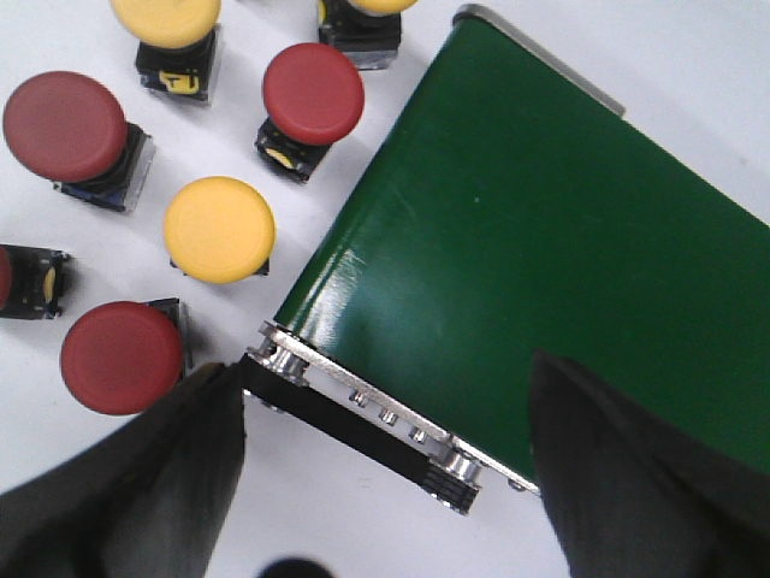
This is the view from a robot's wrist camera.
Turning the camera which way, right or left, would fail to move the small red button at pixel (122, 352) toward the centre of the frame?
Right.
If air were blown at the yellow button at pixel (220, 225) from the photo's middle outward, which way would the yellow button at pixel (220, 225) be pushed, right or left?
Left.
